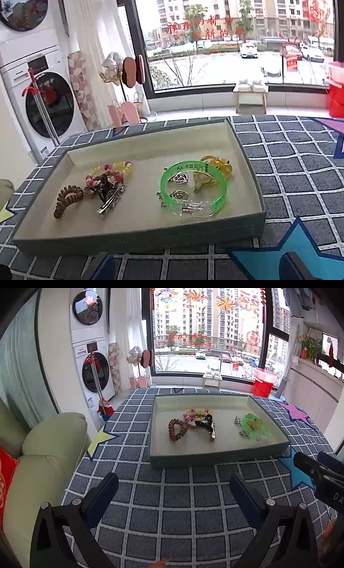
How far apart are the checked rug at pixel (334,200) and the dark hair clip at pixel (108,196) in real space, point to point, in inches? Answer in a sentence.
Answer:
Measured in 3D, the distance from the checked rug at pixel (334,200) to the dark hair clip at pixel (108,196) is 11.0in.
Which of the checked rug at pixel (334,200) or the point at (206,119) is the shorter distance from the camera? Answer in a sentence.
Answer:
In this photo, of the checked rug at pixel (334,200) and the point at (206,119), the one closer to the camera is the checked rug at pixel (334,200).
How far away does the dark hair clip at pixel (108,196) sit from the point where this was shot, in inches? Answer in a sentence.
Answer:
Along the camera's viewing axis, the dark hair clip at pixel (108,196) is 11.1in out.
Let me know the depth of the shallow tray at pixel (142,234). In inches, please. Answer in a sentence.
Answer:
The shallow tray at pixel (142,234) lies at roughly 7.6in from the camera.
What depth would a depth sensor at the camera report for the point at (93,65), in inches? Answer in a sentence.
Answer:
The point at (93,65) has a depth from the camera of 74.1in.
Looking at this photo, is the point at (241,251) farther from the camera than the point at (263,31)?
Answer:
No.
